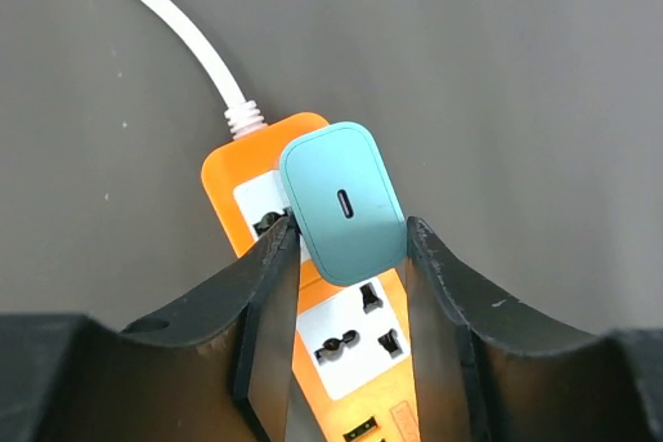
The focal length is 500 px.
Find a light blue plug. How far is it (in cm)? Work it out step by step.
Position in the image: (332, 170)
Endpoints: (316, 132), (372, 276)
Apparent size = √((372 − 316)² + (276 − 132)²) = 155 px
True size ≈ 4.4 cm
Distance from the camera = focal length × true size / apparent size = 500 × 4.4 / 155 = 14.2 cm
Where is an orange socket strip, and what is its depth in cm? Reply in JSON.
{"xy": [377, 415], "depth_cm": 18.0}
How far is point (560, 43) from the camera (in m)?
0.243
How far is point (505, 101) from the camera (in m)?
0.234
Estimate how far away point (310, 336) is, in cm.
17.4
